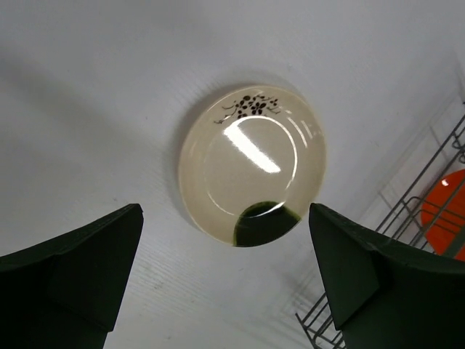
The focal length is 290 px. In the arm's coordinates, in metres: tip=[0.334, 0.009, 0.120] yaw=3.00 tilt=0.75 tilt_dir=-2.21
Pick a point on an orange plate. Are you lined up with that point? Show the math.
Orange plate: at (447, 225)
Going straight down, the gripper lands at: (178, 171)
Error right in the image ≈ 0.336 m
Error up in the image ≈ -0.098 m
Image right, in the arm's axes = (cos(yaw), sin(yaw)) = (cos(3.00), sin(3.00)) = (-0.990, 0.141)
Image up, in the arm's axes = (-sin(yaw), cos(yaw)) = (-0.141, -0.990)
Move = error right × image right + error up × image up = 0.336 × (-0.990, 0.141) + (-0.098) × (-0.141, -0.990) = (-0.319, 0.144) m
New position = tip + move = (0.334, 0.009) + (-0.319, 0.144) = (0.015, 0.153) m
Length of the move = √((-0.319)² + 0.144²) = 0.350 m
Lined up (within 0.02 m)? 0.350 ≥ 0.02, so no
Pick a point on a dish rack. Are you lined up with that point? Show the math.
Dish rack: at (434, 158)
Going straight down, the gripper lands at: (178, 171)
Error right in the image ≈ 0.350 m
Error up in the image ≈ -0.017 m (measured parallel to the ground, though from here the point appears above the landing spot)
Image right, in the arm's axes = (cos(yaw), sin(yaw)) = (cos(3.00), sin(3.00)) = (-0.990, 0.141)
Image up, in the arm's axes = (-sin(yaw), cos(yaw)) = (-0.141, -0.990)
Move = error right × image right + error up × image up = 0.350 × (-0.990, 0.141) + (-0.017) × (-0.141, -0.990) = (-0.344, 0.066) m
New position = tip + move = (0.334, 0.009) + (-0.344, 0.066) = (-0.010, 0.075) m
Length of the move = √((-0.344)² + 0.066²) = 0.350 m
Lined up (within 0.02 m)? 0.350 ≥ 0.02, so no
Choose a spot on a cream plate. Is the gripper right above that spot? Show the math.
Cream plate: at (252, 161)
Going straight down, the gripper lands at: (178, 171)
Error right in the image ≈ 0.072 m
Error up in the image ≈ 0.001 m
Image right, in the arm's axes = (cos(yaw), sin(yaw)) = (cos(3.00), sin(3.00)) = (-0.990, 0.141)
Image up, in the arm's axes = (-sin(yaw), cos(yaw)) = (-0.141, -0.990)
Move = error right × image right + error up × image up = 0.072 × (-0.990, 0.141) + 0.001 × (-0.141, -0.990) = (-0.071, 0.009) m
New position = tip + move = (0.334, 0.009) + (-0.071, 0.009) = (0.263, 0.018) m
Length of the move = √((-0.071)² + 0.009²) = 0.072 m
Lined up (within 0.02 m)? 0.072 ≥ 0.02, so no
